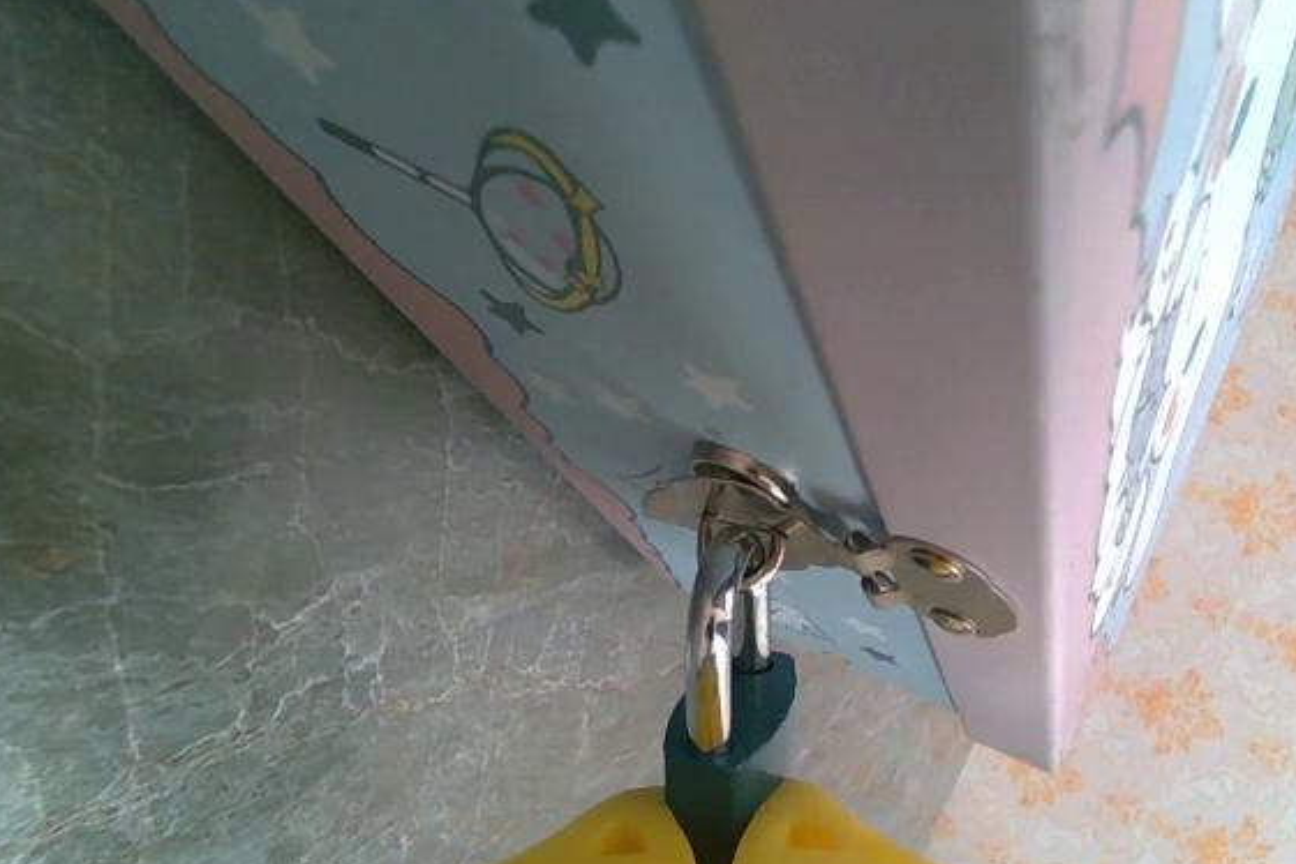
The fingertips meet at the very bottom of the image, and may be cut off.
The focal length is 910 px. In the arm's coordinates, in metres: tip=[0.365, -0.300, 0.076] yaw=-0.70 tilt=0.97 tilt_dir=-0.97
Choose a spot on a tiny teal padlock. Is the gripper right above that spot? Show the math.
Tiny teal padlock: pixel (751, 717)
Going straight down, the gripper lands at: (343, 607)
Error right in the picture ≈ 0.006 m
Error up in the picture ≈ 0.015 m, after correcting for the viewing angle (in raw pixels, the point is below the landing spot)
Picture right, in the arm's axes = (cos(yaw), sin(yaw)) = (cos(-0.70), sin(-0.70)) = (0.765, -0.644)
Picture up, in the arm's axes = (-sin(yaw), cos(yaw)) = (0.644, 0.765)
Move = error right × picture right + error up × picture up = 0.006 × (0.765, -0.644) + 0.015 × (0.644, 0.765) = (0.014, 0.008) m
Target = tip + move = (0.365, -0.300) + (0.014, 0.008) = (0.379, -0.292) m
Length of the move = √(0.014² + 0.008²) = 0.016 m
Lined up (within 0.02 m)? 0.016 < 0.02, so yes
